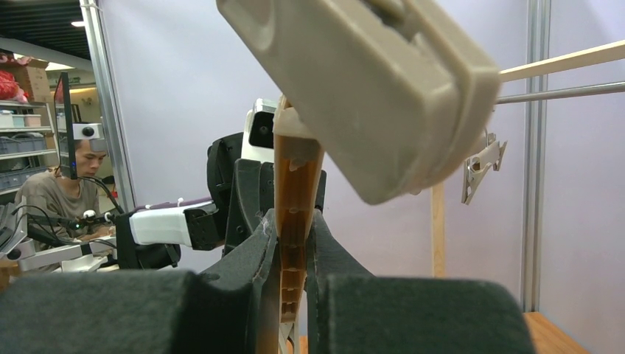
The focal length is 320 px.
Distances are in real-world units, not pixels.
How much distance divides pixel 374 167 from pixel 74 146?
81.1 centimetres

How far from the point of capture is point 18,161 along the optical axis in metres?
3.797

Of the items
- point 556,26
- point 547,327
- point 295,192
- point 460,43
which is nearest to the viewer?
point 460,43

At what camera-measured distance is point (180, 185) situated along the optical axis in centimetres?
79.6

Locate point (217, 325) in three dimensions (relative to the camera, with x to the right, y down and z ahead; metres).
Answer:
(-0.014, 0.023, 0.047)

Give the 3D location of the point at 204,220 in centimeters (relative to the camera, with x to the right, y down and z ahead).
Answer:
(-13.0, 5.6, 39.0)

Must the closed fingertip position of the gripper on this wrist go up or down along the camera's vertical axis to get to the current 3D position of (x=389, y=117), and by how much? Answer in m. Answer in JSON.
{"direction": "up", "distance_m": 0.030}

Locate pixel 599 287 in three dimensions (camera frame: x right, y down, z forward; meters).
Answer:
(0.600, 0.232, 0.650)

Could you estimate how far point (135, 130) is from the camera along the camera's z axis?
0.776 m

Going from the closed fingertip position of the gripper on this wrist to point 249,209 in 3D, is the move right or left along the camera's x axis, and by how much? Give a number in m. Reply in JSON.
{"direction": "left", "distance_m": 0.042}

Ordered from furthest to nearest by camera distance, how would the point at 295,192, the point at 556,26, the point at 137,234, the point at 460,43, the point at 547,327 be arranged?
1. the point at 547,327
2. the point at 556,26
3. the point at 137,234
4. the point at 295,192
5. the point at 460,43

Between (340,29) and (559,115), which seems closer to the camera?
(340,29)

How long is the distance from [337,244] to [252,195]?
0.170 m

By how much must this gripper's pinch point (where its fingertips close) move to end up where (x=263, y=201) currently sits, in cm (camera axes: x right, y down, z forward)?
(-3.3, 0.3, 11.8)

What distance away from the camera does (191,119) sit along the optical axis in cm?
76.7

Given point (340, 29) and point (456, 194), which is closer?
point (340, 29)

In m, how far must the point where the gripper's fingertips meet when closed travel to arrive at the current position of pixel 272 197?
0.130

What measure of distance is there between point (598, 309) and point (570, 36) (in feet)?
1.909

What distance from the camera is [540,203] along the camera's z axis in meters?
0.788

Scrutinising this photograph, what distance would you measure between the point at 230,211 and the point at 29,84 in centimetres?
520.9

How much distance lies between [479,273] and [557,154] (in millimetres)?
355

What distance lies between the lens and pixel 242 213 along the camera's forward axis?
253 millimetres

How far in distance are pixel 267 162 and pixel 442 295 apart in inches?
10.26

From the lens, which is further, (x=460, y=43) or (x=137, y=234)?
(x=137, y=234)

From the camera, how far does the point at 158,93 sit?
75.9cm

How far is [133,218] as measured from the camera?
52.0cm

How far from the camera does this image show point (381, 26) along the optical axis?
6.0cm
